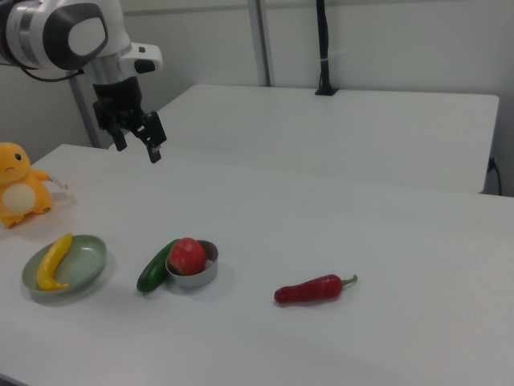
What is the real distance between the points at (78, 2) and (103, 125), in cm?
27.8
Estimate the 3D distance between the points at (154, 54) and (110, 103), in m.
0.113
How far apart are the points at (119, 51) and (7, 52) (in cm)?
16.2
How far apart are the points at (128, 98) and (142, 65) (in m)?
0.065
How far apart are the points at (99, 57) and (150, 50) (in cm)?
9.1
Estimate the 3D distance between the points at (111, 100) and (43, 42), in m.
0.176
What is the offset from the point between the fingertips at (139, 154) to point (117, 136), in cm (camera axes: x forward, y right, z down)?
0.0, -4.2, -3.6
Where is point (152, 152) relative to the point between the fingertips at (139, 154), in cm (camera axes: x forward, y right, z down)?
-4.5, 3.6, -0.1
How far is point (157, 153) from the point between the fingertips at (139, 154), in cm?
5.9
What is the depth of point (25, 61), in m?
0.710
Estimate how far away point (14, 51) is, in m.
0.700
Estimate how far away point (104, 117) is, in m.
0.923
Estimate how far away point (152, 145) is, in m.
0.886
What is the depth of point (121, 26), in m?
0.783
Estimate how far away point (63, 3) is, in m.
0.682
